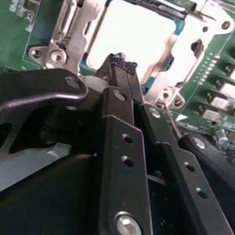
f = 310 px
<question>What is the distance between the camera and the cpu cover at column 79, row 17? Round it. Say it as you would aloud.</question>
<answer>six inches</answer>
<question>Estimate the camera's range to the surface at column 119, row 47. Round it. Say it as you would aloud.</question>
<answer>seven inches</answer>
<question>Estimate how far from the lens the surface at column 128, row 167 is. Round it. Say it as you would aloud.</question>
<answer>three inches</answer>
<question>nearer the camera? the surface at column 99, row 208 or the surface at column 17, row 111</question>
<answer>the surface at column 99, row 208</answer>
<question>distance from the surface at column 119, row 47 to the cpu cover at column 79, row 17? Round it. Say it as you would aloud.</question>
<answer>one inch</answer>
